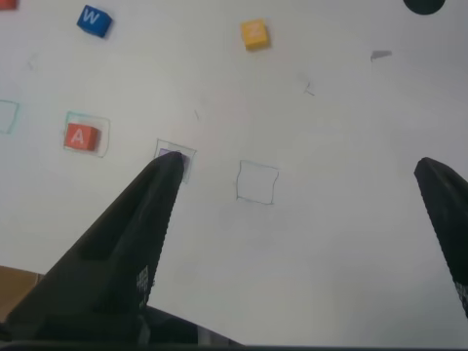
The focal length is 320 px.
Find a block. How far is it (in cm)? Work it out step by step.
Pixel: (80, 136)
Endpoints: (79, 149), (83, 124)
Apparent span = √((83 − 79)² + (149 − 124)²) = 25 px
Real span ≈ 3.2 cm
Distance from the camera = focal length × real span ÷ apparent span = 320 × 3.2 ÷ 25 = 41.0 cm
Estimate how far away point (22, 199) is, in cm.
40.2
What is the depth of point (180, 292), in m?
0.397
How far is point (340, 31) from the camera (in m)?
0.417
